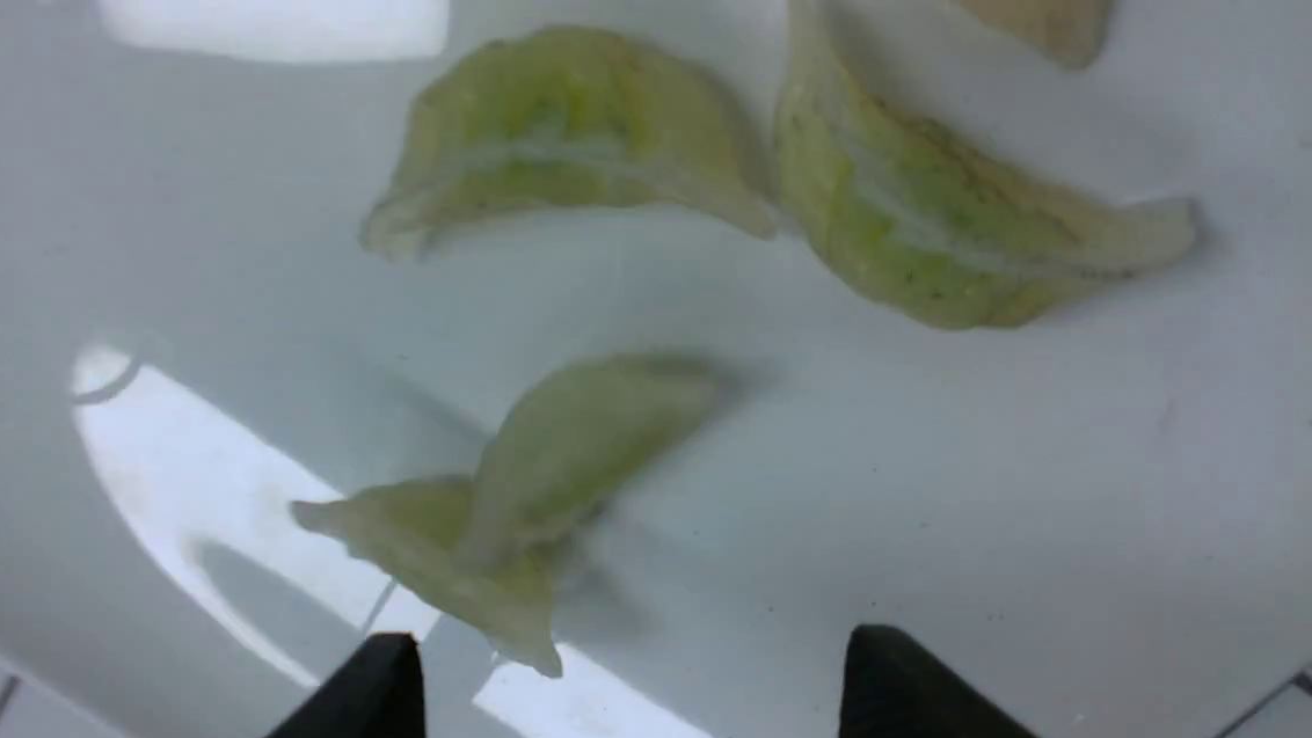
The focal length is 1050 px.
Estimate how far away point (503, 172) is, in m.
0.158
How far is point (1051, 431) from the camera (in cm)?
16.7
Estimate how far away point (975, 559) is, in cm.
17.8
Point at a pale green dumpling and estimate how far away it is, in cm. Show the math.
Location: (567, 119)
Endpoints: (405, 146), (740, 127)
Span in pixels = sqrt((740 - 405)^2 + (146 - 127)^2) = 336 px
Physical span ≈ 5.1 cm
Distance from the camera = focal length * physical span / span in pixels = 1050 * 5.1 / 336 = 15.9 cm
